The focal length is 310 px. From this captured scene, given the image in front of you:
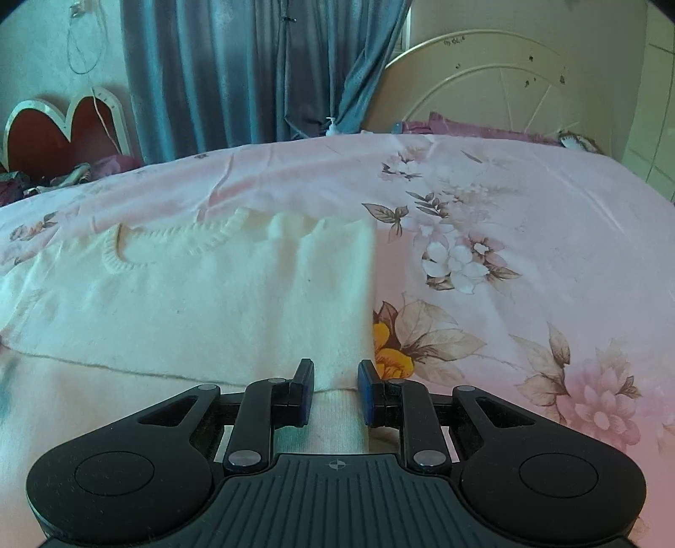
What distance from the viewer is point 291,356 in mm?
190

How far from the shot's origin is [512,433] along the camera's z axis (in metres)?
0.060

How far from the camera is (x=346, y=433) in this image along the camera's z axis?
155 millimetres

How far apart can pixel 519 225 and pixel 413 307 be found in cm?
18.0

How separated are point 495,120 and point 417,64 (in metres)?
0.542

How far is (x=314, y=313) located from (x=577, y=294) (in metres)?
0.229

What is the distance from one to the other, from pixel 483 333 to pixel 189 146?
1.563 m

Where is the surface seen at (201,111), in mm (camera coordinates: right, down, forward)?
(-638, -844, 1201)

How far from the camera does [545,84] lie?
3.894 ft

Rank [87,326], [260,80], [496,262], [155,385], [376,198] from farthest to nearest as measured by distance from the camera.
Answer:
[260,80] → [376,198] → [496,262] → [87,326] → [155,385]

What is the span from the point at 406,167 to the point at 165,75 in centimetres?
135.9

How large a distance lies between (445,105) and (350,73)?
1.646ft

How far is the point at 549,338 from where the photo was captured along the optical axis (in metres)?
0.193

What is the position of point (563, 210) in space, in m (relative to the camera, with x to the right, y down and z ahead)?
(0.290, -0.104, 0.319)

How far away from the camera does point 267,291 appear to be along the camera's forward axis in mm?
227

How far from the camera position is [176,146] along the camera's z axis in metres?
1.271

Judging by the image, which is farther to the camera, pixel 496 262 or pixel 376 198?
pixel 376 198

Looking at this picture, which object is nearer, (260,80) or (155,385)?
(155,385)

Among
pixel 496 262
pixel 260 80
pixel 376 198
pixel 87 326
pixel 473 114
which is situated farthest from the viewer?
pixel 473 114

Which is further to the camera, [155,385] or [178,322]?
[178,322]

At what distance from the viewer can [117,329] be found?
0.200m

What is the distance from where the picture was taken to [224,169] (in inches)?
15.04

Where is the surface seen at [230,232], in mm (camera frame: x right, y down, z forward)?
(-100, -56, 280)
